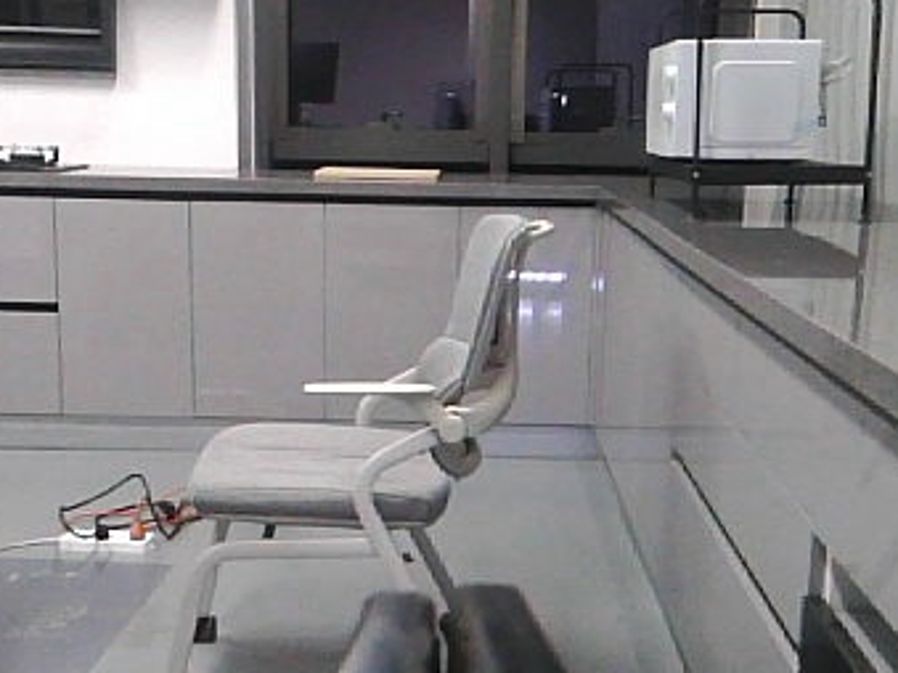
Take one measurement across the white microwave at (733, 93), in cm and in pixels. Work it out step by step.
True size ≈ 23.5 cm
Endpoints: (733, 41), (733, 157)
Size in the image = 157 - 41 = 116 px
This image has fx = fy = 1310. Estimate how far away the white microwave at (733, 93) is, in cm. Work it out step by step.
Distance from the camera = focal length * true size / size in the image = 1310 * 23.5 / 116 = 265.4 cm
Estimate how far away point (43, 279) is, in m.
3.893
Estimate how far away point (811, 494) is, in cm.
141.3
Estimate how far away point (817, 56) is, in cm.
271.0
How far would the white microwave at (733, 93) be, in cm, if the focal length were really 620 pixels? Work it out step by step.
Distance from the camera = focal length * true size / size in the image = 620 * 23.5 / 116 = 125.6 cm
